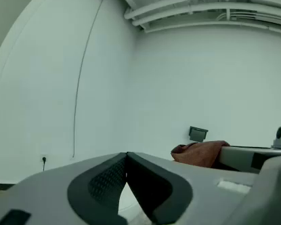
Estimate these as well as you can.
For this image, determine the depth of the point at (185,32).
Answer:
~1.26 m
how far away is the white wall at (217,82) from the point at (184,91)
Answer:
~0.40 m
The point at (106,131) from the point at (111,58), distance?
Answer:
~1.07 m
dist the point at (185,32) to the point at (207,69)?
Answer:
~0.72 m
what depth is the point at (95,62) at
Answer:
~1.07 m
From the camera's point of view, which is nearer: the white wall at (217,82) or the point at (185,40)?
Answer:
The white wall at (217,82)
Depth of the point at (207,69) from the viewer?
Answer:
~1.10 m
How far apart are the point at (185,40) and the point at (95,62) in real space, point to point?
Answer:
~1.33 m
